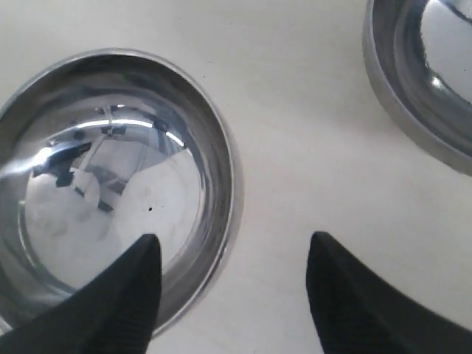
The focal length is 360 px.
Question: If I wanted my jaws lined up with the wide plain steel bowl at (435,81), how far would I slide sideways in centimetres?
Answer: 11.4 cm to the right

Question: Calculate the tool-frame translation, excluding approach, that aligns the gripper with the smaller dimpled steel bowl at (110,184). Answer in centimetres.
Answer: 7.7 cm to the left; 2.3 cm down

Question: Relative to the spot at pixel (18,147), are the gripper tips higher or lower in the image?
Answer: lower

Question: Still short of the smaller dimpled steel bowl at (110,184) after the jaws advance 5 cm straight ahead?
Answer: yes

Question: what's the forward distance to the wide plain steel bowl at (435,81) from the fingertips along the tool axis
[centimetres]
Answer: 10.5 cm

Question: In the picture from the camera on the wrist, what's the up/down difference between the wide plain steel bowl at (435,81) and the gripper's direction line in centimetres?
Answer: 4.2 cm up

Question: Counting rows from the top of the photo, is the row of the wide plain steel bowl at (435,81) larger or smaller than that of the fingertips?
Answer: smaller

